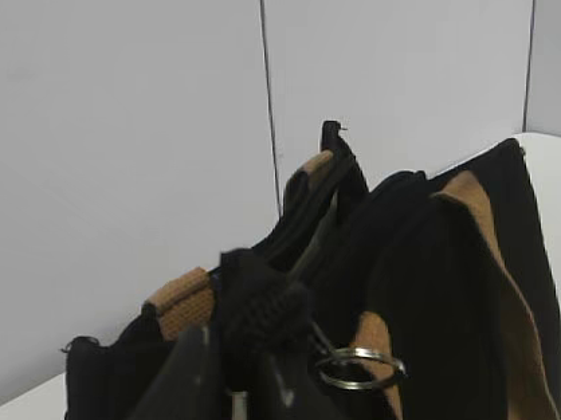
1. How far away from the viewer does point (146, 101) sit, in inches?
19.3 inches
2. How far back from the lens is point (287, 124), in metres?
0.599 metres
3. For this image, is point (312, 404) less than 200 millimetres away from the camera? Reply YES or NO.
YES
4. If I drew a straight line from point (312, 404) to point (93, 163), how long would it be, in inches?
16.3 inches
